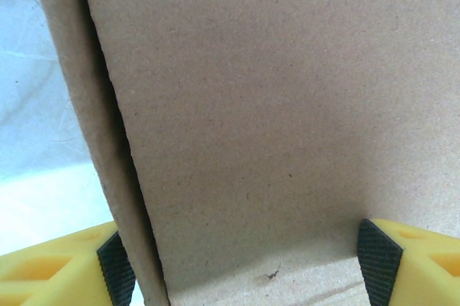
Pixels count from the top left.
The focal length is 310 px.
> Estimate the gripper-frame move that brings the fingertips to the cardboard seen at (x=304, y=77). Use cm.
The displacement from the fingertips to the cardboard seen at (x=304, y=77) in the end-effector frame is 1.3 centimetres right, 5.0 centimetres up and 0.0 centimetres forward.
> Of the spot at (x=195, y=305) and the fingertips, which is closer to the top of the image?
The fingertips are nearer the top of the image than the spot at (x=195, y=305).
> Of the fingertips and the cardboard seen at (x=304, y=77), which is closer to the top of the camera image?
The cardboard seen at (x=304, y=77) is closer to the top edge than the fingertips.
